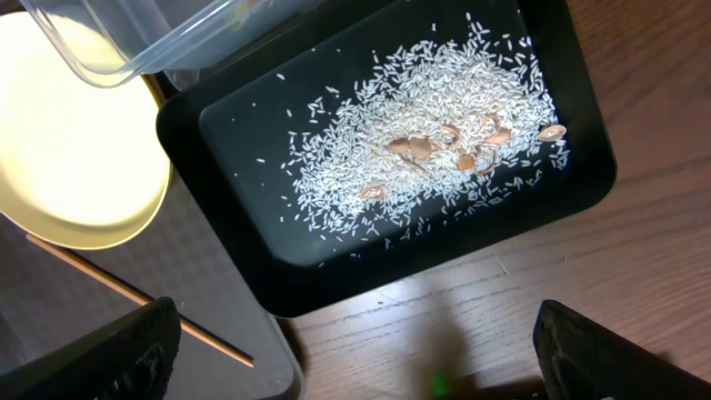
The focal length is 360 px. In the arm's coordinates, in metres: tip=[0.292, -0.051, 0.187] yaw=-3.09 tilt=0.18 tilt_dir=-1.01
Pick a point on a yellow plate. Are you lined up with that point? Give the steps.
Yellow plate: pixel (84, 165)
Where the gripper would land: (376, 177)
Offset right in the picture: about -0.249 m
Offset up in the picture: about 0.005 m
Picture right, in the arm's axes = (cos(yaw), sin(yaw)) = (cos(-3.09), sin(-3.09)) = (-0.999, -0.052)
Picture up, in the arm's axes = (-sin(yaw), cos(yaw)) = (0.052, -0.999)
Move = offset right * picture right + offset up * picture up = -0.249 * (-0.999, -0.052) + 0.005 * (0.052, -0.999) = (0.249, 0.008) m
Target = tip + move = (0.292, -0.051) + (0.249, 0.008) = (0.541, -0.043) m
Distance to move = sqrt(0.249^2 + 0.008^2) = 0.249 m
Lined up (within 0.02 m)? 0.249 >= 0.02, so no
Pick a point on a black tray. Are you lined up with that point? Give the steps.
Black tray: pixel (218, 132)
Where the gripper would land: (376, 177)
Offset right in the picture: about -0.126 m
Offset up in the picture: about 0.033 m
Picture right, in the arm's axes = (cos(yaw), sin(yaw)) = (cos(-3.09), sin(-3.09)) = (-0.999, -0.052)
Picture up, in the arm's axes = (-sin(yaw), cos(yaw)) = (0.052, -0.999)
Move = offset right * picture right + offset up * picture up = -0.126 * (-0.999, -0.052) + 0.033 * (0.052, -0.999) = (0.128, -0.026) m
Target = tip + move = (0.292, -0.051) + (0.128, -0.026) = (0.420, -0.077) m
Distance to move = sqrt(0.128^2 + (-0.026)^2) = 0.131 m
Lined up (within 0.02 m)? 0.131 >= 0.02, so no
